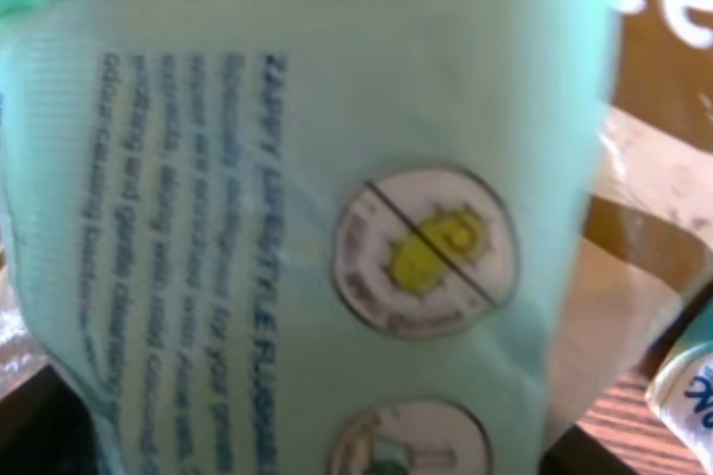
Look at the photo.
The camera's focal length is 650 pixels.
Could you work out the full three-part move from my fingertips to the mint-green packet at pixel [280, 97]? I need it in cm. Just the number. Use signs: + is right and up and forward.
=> [+0.1, +5.2, -1.6]
